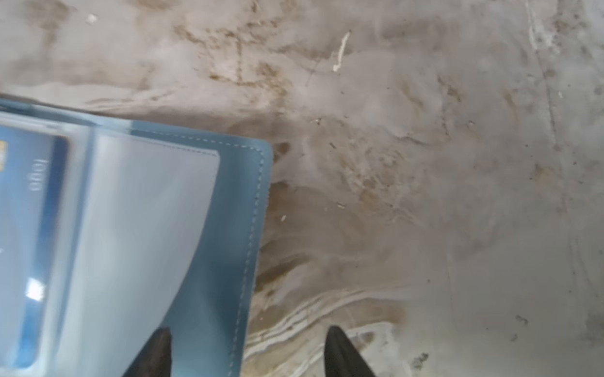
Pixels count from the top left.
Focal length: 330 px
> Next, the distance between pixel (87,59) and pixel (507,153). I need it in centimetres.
20.3
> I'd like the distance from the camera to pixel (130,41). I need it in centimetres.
12.4
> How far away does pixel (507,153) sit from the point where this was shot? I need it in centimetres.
18.3
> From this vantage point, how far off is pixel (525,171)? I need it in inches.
7.3
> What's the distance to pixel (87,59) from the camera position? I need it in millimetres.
120
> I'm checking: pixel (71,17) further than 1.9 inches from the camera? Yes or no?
yes
